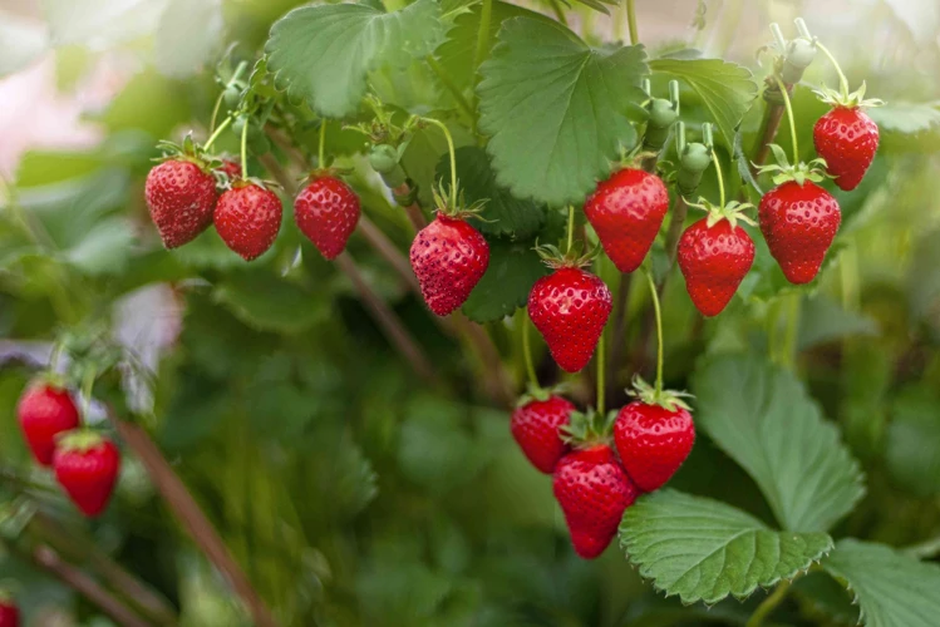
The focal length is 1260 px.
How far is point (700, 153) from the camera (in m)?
0.366
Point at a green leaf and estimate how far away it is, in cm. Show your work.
Position in the image: (710, 547)
Endpoints: (620, 534), (813, 562)
Size in pixels = sqrt((813 - 620)^2 + (562 - 534)^2) = 195 px
True size ≈ 6.2 cm
Distance from the camera = focal length * true size / size in pixels = 1260 * 6.2 / 195 = 40.1 cm
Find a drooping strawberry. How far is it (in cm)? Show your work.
Position in the image: (591, 485)
Endpoints: (589, 411), (595, 557)
Size in pixels = sqrt((595 - 589)^2 + (557 - 411)^2) = 146 px
True size ≈ 4.8 cm
Distance from the camera = focal length * true size / size in pixels = 1260 * 4.8 / 146 = 41.4 cm
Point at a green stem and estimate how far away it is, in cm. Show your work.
Position in the image: (658, 330)
Endpoints: (651, 272), (662, 393)
Size in pixels = sqrt((662 - 651)^2 + (393 - 272)^2) = 121 px
True size ≈ 3.9 cm
Distance from the camera = focal length * true size / size in pixels = 1260 * 3.9 / 121 = 40.6 cm
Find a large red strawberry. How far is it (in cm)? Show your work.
Position in the image: (715, 257)
Endpoints: (703, 315), (728, 203)
Size in pixels = sqrt((728 - 703)^2 + (315 - 203)^2) = 115 px
True size ≈ 3.4 cm
Distance from the camera = focal length * true size / size in pixels = 1260 * 3.4 / 115 = 37.3 cm
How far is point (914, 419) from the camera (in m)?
0.543
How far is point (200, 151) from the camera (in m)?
0.409
